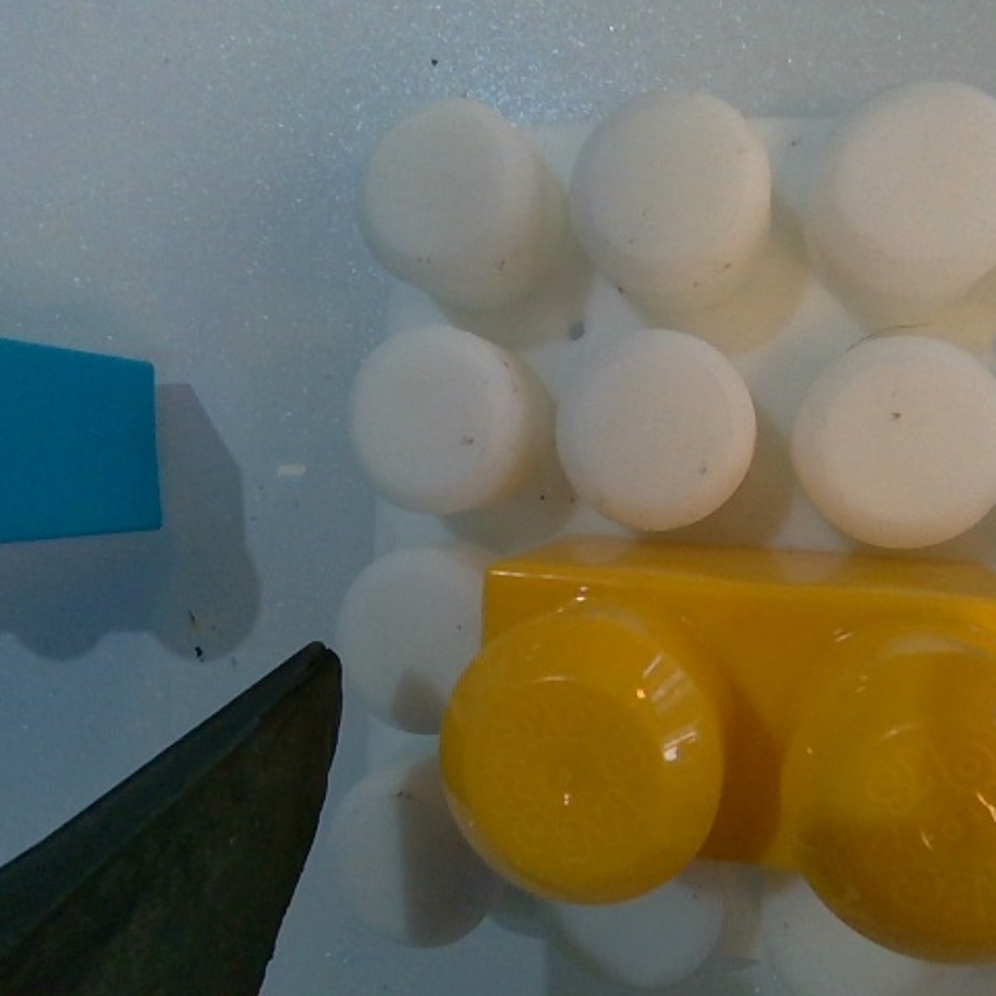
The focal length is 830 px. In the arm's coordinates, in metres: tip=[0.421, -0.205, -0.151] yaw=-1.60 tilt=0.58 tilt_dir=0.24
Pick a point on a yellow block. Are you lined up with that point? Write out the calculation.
Yellow block: pixel (853, 721)
Going straight down, the gripper lands at: (672, 683)
Offset right in the picture: about 0.017 m
Offset up in the picture: about 0.002 m
Picture right, in the arm's axes = (cos(yaw), sin(yaw)) = (cos(-1.60), sin(-1.60)) = (-0.029, -1.000)
Picture up, in the arm's axes = (-sin(yaw), cos(yaw)) = (1.000, -0.029)
Move = offset right * picture right + offset up * picture up = 0.017 * (-0.029, -1.000) + 0.002 * (1.000, -0.029) = (0.002, -0.017) m
New position = tip + move = (0.421, -0.205) + (0.002, -0.017) = (0.423, -0.222) m
Length of the move = sqrt(0.002^2 + (-0.017)^2) = 0.017 m
Lined up (within 0.02 m)? 0.017 < 0.02, so yes
